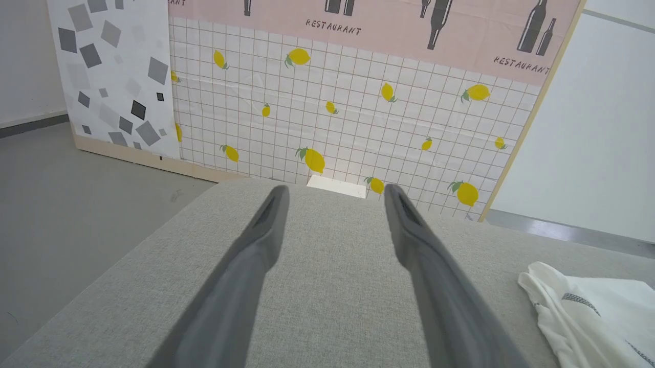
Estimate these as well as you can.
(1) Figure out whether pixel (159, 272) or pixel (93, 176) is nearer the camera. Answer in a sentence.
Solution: Between pixel (93, 176) and pixel (159, 272), the lens is nearest to pixel (159, 272).
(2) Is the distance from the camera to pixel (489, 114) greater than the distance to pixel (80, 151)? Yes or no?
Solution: no
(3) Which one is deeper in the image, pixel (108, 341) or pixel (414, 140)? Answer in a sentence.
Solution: Of pixel (414, 140) and pixel (108, 341), the one farther from the camera is pixel (414, 140).
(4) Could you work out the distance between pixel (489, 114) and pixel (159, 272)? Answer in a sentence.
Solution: The distance separating pixel (489, 114) and pixel (159, 272) is roughly 37.3 inches.
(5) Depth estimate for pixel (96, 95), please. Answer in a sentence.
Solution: The estimated depth of pixel (96, 95) from the camera is 39.2 inches.
